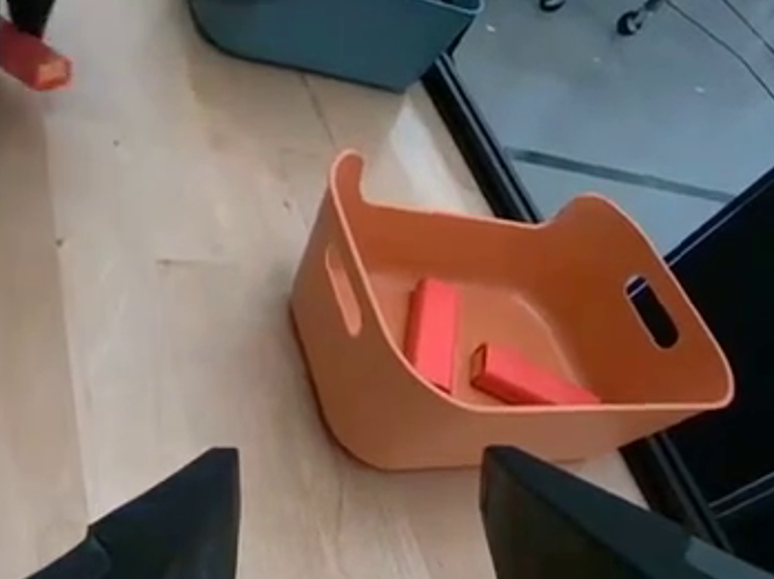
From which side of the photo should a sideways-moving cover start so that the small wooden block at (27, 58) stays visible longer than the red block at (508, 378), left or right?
right
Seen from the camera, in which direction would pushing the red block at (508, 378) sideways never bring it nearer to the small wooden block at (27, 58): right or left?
right
